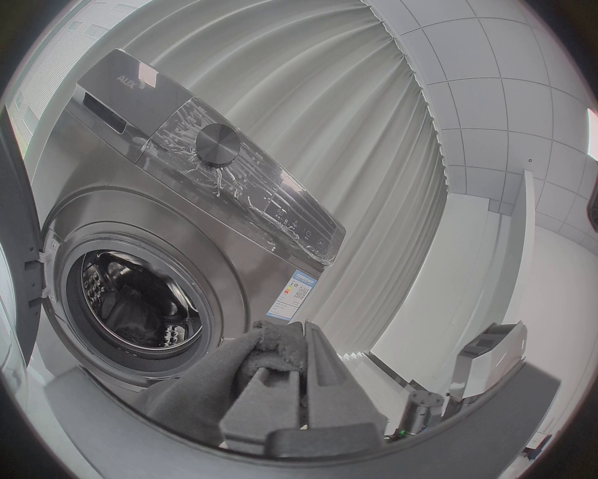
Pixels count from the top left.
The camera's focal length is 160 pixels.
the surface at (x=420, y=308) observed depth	1733 mm.
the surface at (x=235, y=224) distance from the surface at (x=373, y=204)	989 mm.
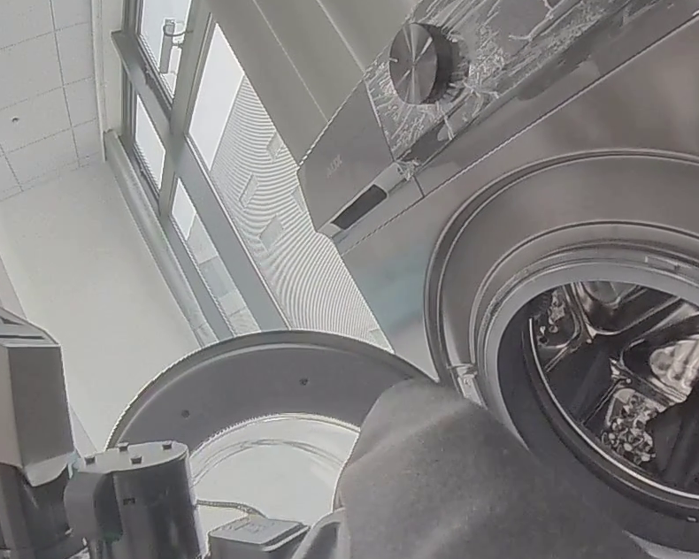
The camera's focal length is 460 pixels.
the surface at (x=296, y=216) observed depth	2189 mm.
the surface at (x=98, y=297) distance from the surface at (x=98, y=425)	1059 mm.
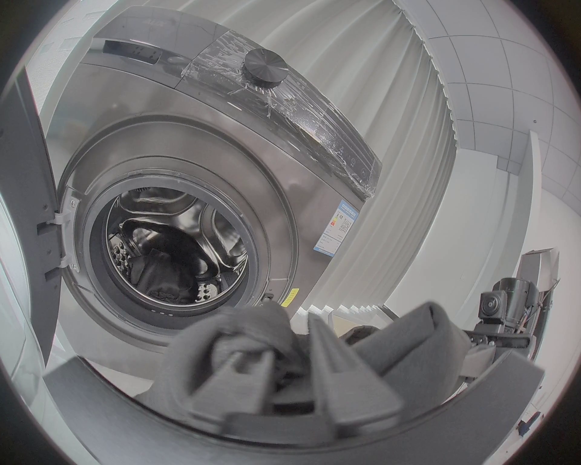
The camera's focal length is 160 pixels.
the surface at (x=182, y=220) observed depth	428 mm.
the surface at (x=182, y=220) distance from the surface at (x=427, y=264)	2571 mm.
